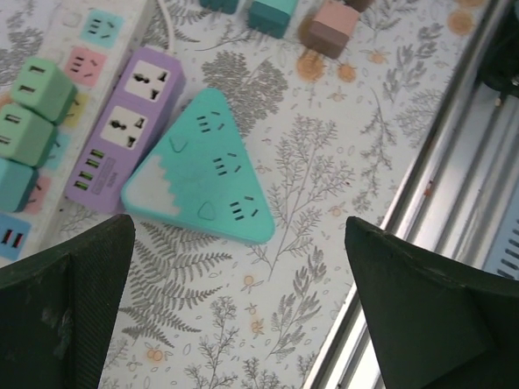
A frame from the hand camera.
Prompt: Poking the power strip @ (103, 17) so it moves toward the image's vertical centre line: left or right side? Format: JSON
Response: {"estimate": "left"}

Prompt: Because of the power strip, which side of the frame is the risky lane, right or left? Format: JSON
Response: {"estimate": "left"}

